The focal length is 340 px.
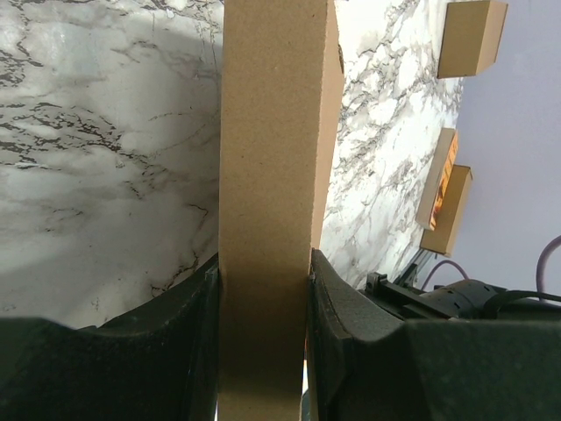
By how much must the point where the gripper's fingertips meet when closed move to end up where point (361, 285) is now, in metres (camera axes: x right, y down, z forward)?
(0.108, 0.073, 0.296)

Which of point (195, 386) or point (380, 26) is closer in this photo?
point (195, 386)

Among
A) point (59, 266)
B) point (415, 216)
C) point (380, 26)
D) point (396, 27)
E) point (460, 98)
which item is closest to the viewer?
point (59, 266)

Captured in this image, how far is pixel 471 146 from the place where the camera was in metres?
0.75

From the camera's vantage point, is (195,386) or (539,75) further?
(539,75)

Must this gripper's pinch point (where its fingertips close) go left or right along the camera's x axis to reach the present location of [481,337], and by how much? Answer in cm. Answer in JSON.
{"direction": "right", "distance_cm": 2.6}

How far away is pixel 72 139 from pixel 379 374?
0.13 metres

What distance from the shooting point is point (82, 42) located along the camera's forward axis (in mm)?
117

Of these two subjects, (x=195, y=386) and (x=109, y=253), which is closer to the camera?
(x=195, y=386)

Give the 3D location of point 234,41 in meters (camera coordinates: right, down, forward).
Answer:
(-0.015, -0.051, 0.101)

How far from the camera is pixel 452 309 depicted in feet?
0.96

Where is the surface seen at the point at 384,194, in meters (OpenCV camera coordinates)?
(0.127, -0.026, 0.433)

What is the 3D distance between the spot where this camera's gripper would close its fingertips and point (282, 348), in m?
0.04

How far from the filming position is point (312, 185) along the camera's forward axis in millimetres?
107

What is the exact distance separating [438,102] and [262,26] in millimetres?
535

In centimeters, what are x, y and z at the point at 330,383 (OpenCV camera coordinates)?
(1.0, 3.7, 7.6)

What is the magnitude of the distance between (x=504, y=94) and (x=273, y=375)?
0.79 meters

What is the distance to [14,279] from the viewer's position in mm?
118

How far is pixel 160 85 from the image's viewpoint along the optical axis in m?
0.15

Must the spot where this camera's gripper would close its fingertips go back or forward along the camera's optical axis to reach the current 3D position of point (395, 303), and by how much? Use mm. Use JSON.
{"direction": "forward", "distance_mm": 148}

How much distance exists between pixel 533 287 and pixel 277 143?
88.4 cm

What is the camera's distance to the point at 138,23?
132mm

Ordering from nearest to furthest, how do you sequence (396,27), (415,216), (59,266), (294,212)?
(294,212) < (59,266) < (396,27) < (415,216)

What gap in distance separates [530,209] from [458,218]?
0.17 m

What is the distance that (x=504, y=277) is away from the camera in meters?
0.79

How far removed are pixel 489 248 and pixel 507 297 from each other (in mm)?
556

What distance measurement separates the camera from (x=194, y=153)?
0.17m
